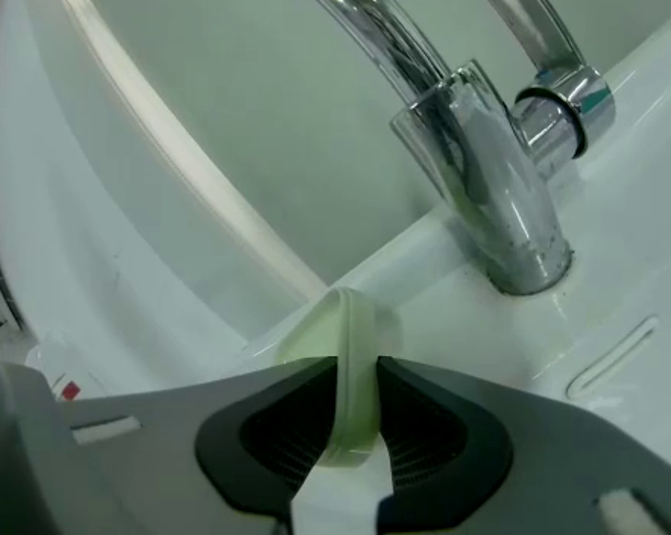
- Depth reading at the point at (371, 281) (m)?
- About 0.174 m
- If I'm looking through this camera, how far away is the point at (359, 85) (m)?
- About 0.241 m
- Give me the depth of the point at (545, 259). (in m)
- About 0.083 m
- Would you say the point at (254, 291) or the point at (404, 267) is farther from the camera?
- The point at (254, 291)
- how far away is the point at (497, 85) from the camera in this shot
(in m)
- About 0.202 m
